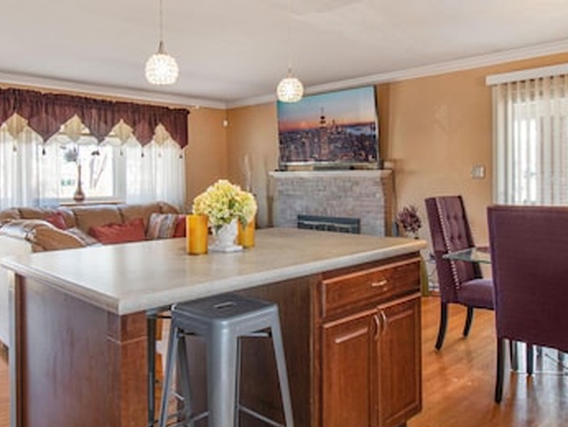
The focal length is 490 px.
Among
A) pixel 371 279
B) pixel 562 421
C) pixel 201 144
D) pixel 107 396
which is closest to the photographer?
pixel 107 396

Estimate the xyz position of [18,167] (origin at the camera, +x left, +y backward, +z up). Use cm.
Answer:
(302, -545, 53)

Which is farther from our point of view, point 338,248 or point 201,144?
point 201,144

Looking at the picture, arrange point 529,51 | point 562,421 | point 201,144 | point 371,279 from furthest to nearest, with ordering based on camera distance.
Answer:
point 201,144 → point 529,51 → point 562,421 → point 371,279

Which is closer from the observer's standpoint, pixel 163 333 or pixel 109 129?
pixel 163 333

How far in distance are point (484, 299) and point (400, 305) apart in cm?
134

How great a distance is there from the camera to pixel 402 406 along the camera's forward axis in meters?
2.34

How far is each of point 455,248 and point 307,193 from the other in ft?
10.2

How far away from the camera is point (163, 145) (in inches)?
270

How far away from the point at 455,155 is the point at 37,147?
4.72 m

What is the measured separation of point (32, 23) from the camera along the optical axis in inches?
143

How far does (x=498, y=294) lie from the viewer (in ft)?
9.22

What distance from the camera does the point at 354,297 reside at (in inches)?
80.5

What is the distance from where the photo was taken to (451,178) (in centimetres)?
539

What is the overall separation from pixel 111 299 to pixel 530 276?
2193 millimetres

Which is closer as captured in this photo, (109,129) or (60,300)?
(60,300)

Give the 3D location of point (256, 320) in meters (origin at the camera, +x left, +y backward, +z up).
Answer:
(0.10, -1.70, -0.36)

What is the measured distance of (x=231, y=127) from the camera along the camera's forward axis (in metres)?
7.71

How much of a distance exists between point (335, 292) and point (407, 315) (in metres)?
0.56

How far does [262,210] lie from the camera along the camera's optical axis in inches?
290

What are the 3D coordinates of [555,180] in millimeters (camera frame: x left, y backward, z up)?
(-2489, -4664, 311)

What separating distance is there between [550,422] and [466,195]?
3.02m

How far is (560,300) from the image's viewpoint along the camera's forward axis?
2570mm
